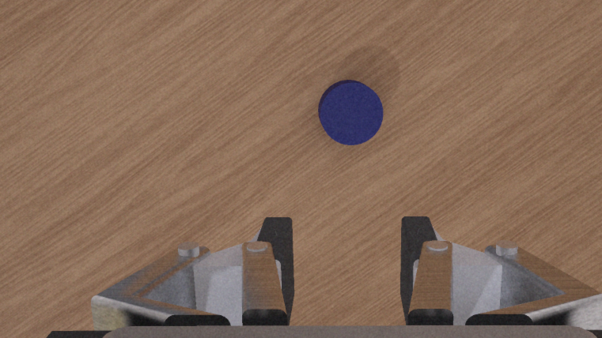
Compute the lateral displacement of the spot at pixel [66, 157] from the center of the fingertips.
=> Left by 171 millimeters
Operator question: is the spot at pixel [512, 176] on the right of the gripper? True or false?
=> True
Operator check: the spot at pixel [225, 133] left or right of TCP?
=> Left
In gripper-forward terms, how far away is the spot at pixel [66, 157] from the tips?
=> 208 millimeters
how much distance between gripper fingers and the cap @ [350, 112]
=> 214 millimeters
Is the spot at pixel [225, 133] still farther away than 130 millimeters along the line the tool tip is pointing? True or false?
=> True
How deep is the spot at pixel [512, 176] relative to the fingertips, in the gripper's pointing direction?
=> 244 millimeters
